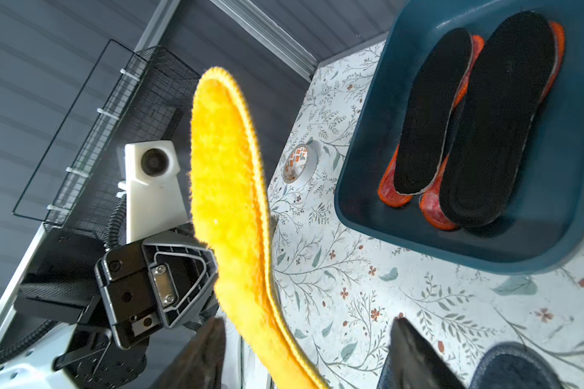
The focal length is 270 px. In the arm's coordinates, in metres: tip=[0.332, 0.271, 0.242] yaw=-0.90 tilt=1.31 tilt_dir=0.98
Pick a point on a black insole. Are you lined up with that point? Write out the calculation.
Black insole: at (444, 68)
Where the gripper would land if lowered straight down: (527, 388)
Gap right in the picture ≈ 0.058 m (measured parallel to the ground, though from here the point appears left of the landing spot)
Gap up in the picture ≈ 0.319 m
Picture right, in the arm's axes = (cos(yaw), sin(yaw)) = (cos(-0.90), sin(-0.90)) = (0.622, -0.783)
Picture up, in the arm's axes = (-sin(yaw), cos(yaw)) = (0.783, 0.622)
Move = gap right × picture right + gap up × picture up = 0.058 × (0.622, -0.783) + 0.319 × (0.783, 0.622) = (0.286, 0.153) m
Target = tip + move = (0.332, 0.271) + (0.286, 0.153) = (0.618, 0.424) m
Distance to move = √(0.286² + 0.153²) = 0.324 m
Lined up (within 0.02 m)? 0.324 ≥ 0.02, so no
